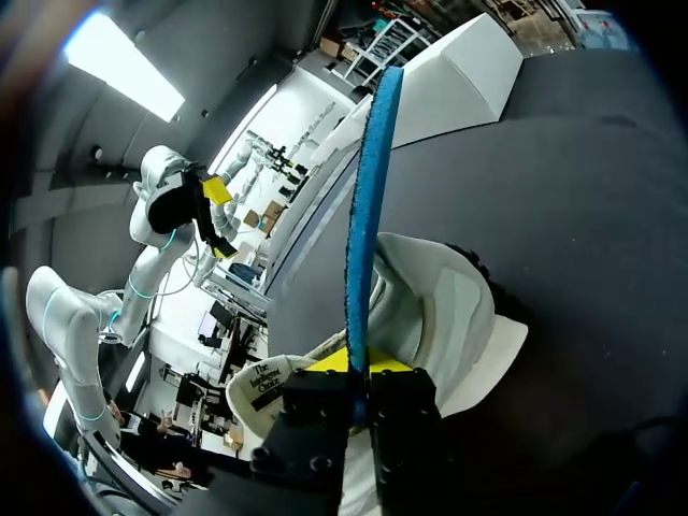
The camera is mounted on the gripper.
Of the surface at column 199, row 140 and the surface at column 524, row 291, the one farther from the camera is the surface at column 199, row 140.
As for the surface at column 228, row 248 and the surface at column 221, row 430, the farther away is the surface at column 221, row 430.
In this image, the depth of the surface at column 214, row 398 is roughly 286.0 cm.
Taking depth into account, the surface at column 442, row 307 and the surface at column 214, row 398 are 447.2 cm apart.
